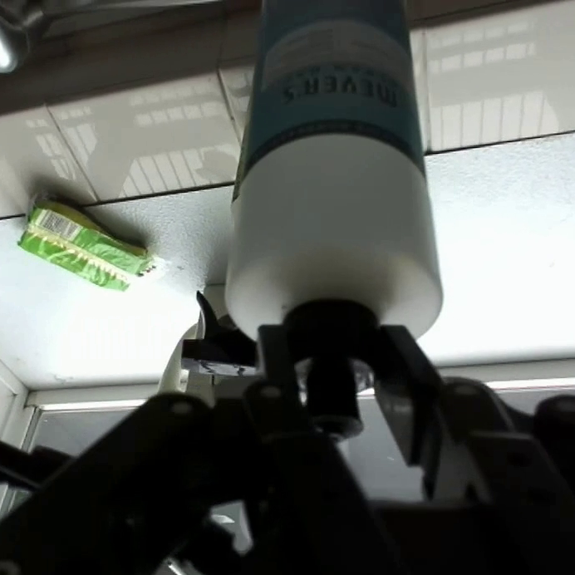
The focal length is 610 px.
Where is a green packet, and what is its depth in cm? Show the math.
Pixel: (86, 244)
Opposite edges: (27, 218), (143, 274)
Span in the image = √((143 - 27)² + (274 - 218)²) = 129 px
Real span ≈ 12.7 cm
Depth = focal length · real span / span in the image = 610 · 12.7 / 129 = 60.1 cm
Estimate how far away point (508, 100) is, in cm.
46.3
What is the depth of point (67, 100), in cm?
51.2
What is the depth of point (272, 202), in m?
0.18
